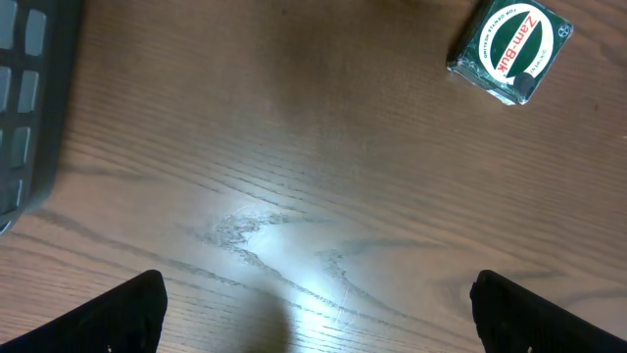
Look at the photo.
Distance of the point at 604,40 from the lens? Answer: Around 26.2 cm
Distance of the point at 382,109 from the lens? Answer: Around 25.3 cm
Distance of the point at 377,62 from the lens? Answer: Around 24.7 cm
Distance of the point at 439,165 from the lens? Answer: Around 26.5 cm
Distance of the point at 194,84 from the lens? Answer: Around 23.7 cm
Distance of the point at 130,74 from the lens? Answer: Around 23.2 cm
